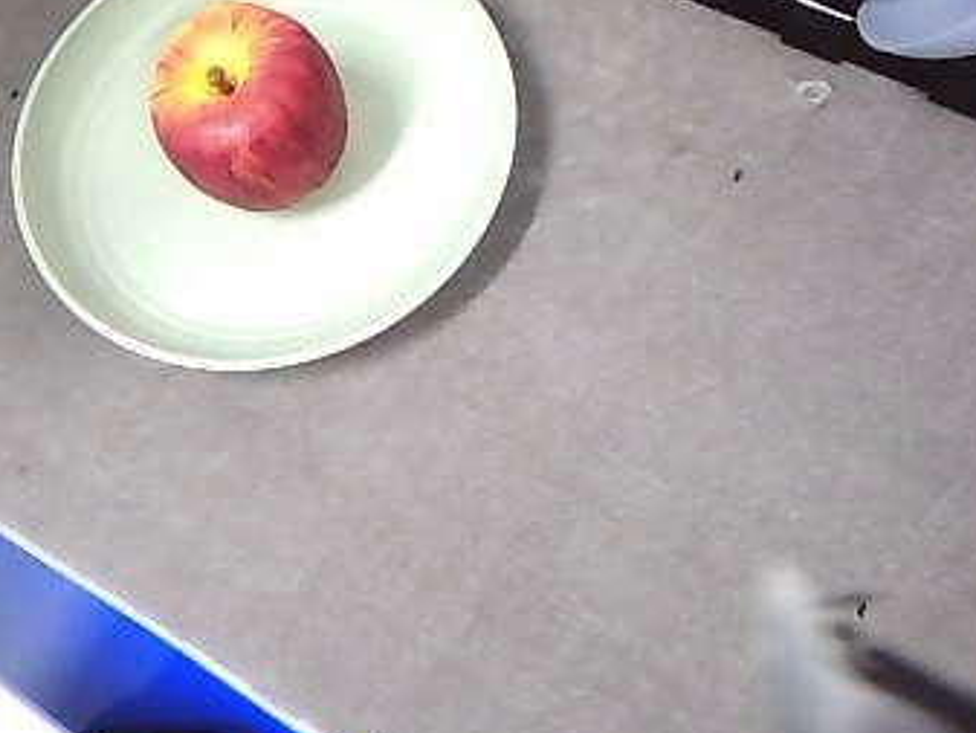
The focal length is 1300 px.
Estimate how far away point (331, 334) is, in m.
0.48
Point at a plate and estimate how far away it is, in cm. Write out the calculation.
Position in the image: (264, 291)
Edge pixels: (37, 260), (495, 30)
Span in pixels = √((495 − 37)² + (260 − 30)²) = 513 px
Real span ≈ 19.9 cm
Depth = focal length × real span / span in pixels = 1300 × 19.9 / 513 = 50.4 cm
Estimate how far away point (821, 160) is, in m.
0.49
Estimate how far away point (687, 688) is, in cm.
42.8
